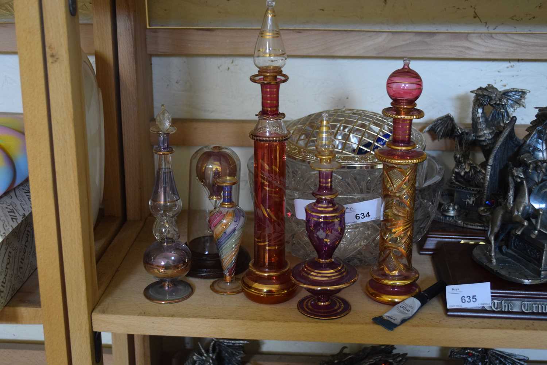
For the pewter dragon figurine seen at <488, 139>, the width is 9 cm.
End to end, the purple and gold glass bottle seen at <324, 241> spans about 17 cm.
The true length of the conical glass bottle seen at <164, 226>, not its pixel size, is 17 cm.
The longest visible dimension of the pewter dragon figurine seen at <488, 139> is 14 cm.
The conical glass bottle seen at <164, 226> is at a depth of 74 cm.
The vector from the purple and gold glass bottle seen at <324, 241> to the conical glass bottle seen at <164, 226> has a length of 15 cm.
